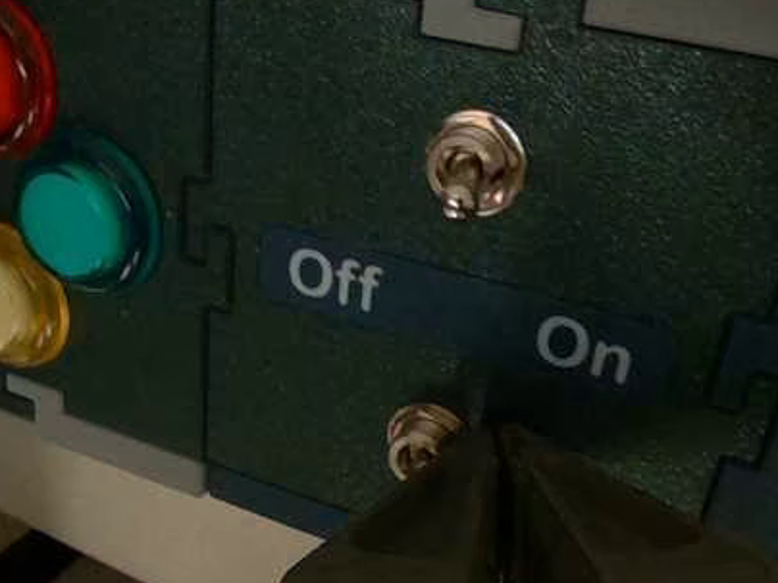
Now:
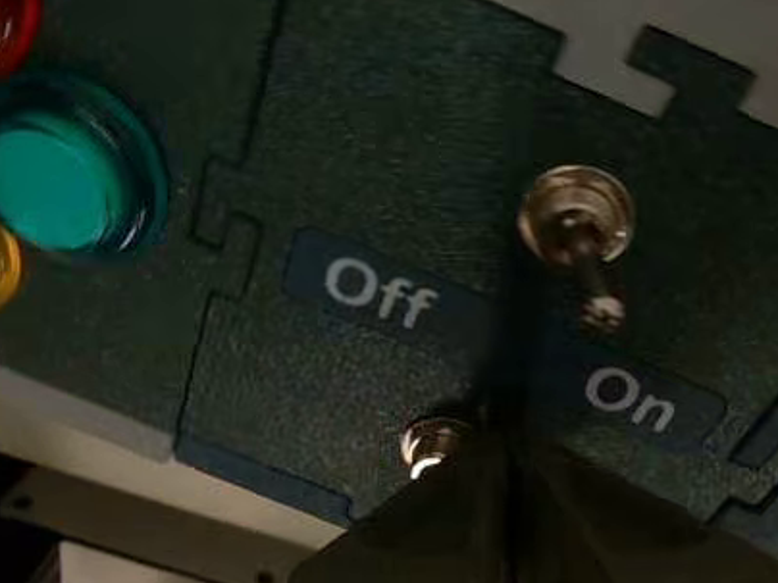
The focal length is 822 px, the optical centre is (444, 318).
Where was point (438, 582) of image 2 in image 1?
on the gripper
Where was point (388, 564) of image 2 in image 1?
on the gripper
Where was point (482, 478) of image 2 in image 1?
on the gripper
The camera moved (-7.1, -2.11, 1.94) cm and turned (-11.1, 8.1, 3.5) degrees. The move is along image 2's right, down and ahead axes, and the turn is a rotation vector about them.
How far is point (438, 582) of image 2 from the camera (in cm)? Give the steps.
Match in image 1: it moves with the camera, so can't triangulate
Estimated depth ≈ 8.2 cm
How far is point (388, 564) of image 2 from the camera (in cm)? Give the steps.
Match in image 1: it moves with the camera, so can't triangulate
Estimated depth ≈ 8.6 cm
